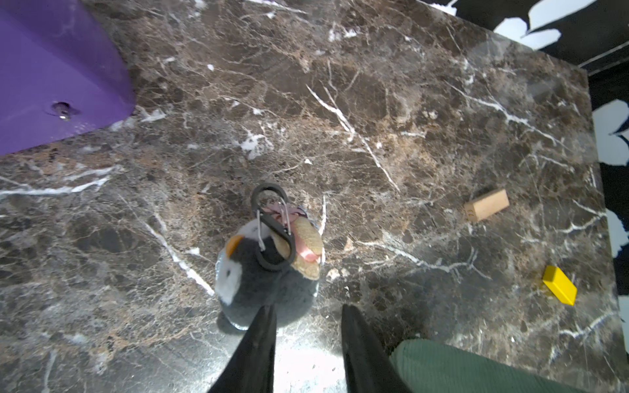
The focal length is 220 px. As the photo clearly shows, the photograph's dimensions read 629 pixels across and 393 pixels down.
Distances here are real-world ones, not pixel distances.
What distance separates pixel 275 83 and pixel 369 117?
0.123 m

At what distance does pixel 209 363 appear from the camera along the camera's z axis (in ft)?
0.650

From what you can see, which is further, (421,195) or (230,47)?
(421,195)

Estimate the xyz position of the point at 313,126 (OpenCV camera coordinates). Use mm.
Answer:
(5, -70, 258)

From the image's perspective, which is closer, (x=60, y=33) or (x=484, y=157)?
(x=60, y=33)

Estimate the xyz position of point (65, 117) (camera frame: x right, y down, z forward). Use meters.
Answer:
(-0.189, -0.053, 0.170)

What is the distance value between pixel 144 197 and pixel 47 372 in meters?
0.136

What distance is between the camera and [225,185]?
22.0cm

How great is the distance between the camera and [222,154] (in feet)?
0.730

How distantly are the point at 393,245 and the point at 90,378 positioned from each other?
0.304 metres

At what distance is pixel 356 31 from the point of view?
293 mm

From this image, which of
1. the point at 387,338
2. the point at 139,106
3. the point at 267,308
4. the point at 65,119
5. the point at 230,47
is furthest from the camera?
the point at 387,338

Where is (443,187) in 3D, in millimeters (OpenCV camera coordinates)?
(191, -4, 312)

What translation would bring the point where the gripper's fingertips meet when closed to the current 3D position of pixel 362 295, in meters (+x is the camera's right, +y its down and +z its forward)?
(0.061, 0.063, 0.158)

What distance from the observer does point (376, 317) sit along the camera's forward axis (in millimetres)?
256

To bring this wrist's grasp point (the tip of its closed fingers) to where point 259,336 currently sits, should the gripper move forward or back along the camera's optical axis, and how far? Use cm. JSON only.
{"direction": "back", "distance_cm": 2.5}

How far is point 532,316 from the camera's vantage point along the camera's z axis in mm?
341

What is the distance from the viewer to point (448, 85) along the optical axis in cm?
33.8

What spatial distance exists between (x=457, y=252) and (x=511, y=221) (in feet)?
0.422

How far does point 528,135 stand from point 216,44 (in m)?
0.515

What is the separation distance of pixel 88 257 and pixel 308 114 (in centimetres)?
23.7

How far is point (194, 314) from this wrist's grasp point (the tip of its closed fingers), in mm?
156

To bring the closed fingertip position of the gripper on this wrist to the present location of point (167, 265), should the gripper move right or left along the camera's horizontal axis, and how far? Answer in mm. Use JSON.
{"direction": "left", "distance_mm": 126}

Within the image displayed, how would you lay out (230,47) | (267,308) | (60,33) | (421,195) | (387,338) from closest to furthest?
(267,308), (60,33), (230,47), (387,338), (421,195)

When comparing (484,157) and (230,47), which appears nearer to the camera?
(230,47)

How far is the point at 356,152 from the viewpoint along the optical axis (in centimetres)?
27.2

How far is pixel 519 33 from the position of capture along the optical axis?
0.408 meters
